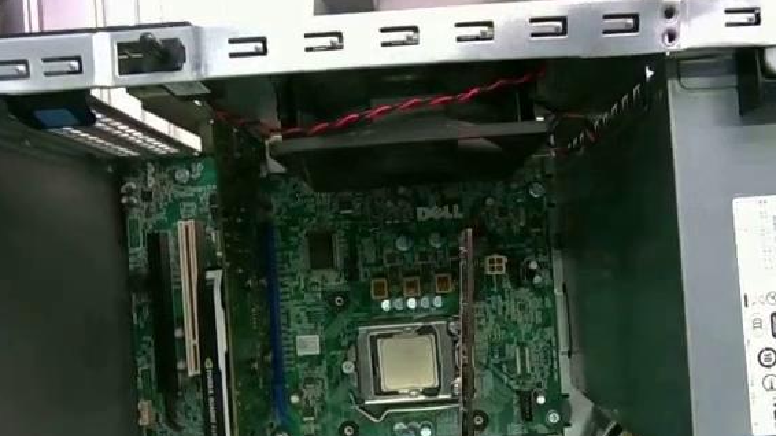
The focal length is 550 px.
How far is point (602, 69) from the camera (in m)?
0.179
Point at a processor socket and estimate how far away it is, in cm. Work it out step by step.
Position in the image: (406, 359)
Endpoints: (403, 324), (409, 402)
Size in pixels = sqrt((409 - 403)**2 + (402 - 324)**2) = 78 px
True size ~ 4.5 cm
Depth = focal length * true size / size in pixels = 550 * 4.5 / 78 = 31.7 cm
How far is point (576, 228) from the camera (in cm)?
29.4
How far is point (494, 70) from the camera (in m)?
0.167
